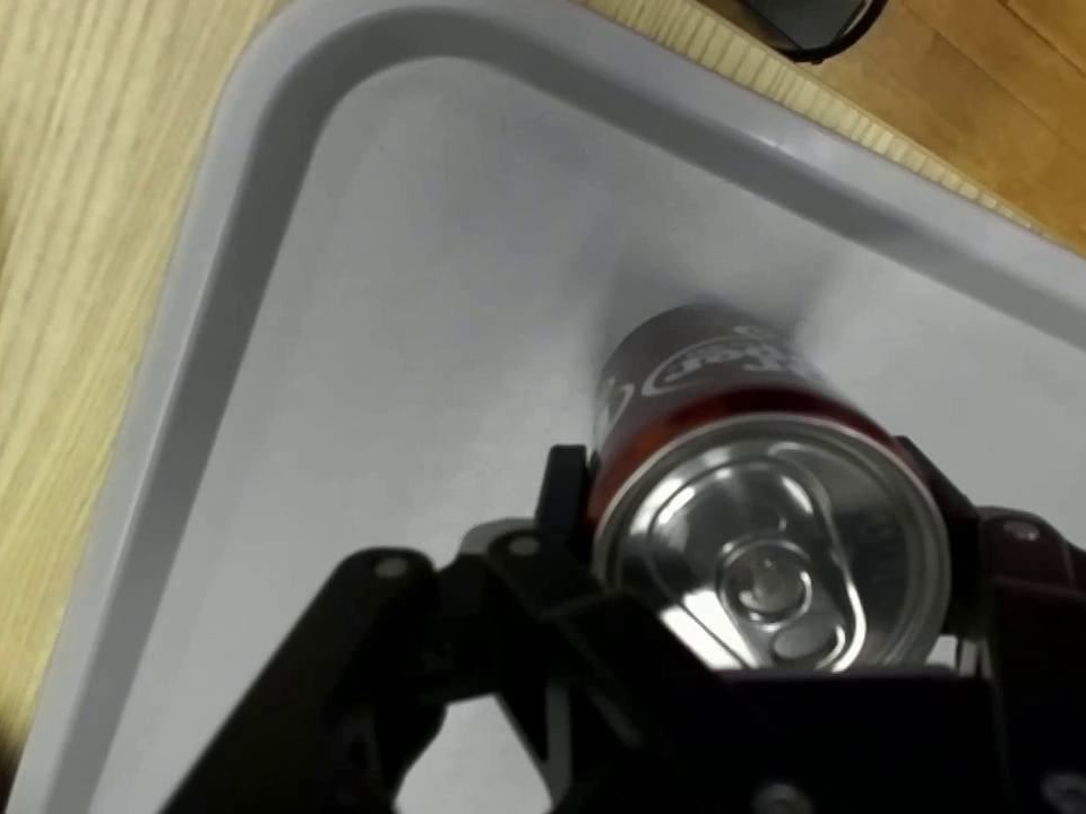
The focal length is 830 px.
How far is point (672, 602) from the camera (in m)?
0.14
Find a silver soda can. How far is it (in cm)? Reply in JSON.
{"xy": [767, 518], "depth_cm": 13.7}
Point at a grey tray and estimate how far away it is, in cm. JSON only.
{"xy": [491, 179], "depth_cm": 21.5}
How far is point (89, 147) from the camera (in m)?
0.21
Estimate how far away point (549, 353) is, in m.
0.23
